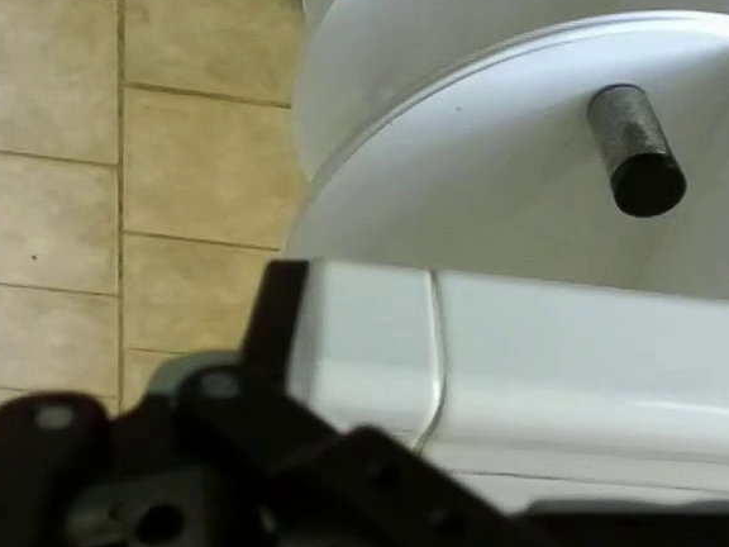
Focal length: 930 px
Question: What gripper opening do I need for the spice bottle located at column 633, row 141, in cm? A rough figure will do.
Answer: Looks like 4 cm.

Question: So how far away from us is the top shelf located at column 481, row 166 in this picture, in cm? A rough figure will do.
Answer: The camera is 68 cm from the top shelf located at column 481, row 166.

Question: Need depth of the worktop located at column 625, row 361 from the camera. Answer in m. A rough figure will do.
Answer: Close to 0.37 m.

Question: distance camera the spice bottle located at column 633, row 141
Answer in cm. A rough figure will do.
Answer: The depth is 60 cm.

